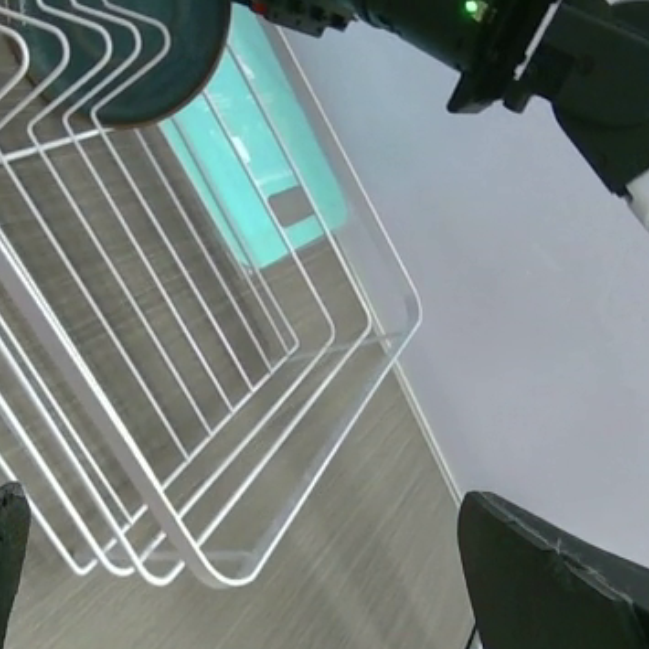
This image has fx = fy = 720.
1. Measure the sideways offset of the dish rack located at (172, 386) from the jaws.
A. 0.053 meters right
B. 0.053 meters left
B
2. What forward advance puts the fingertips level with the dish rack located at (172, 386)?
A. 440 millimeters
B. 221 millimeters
B
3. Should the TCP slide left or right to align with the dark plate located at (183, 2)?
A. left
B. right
A
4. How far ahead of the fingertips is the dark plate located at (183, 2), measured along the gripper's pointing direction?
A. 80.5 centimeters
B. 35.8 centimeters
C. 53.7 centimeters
B
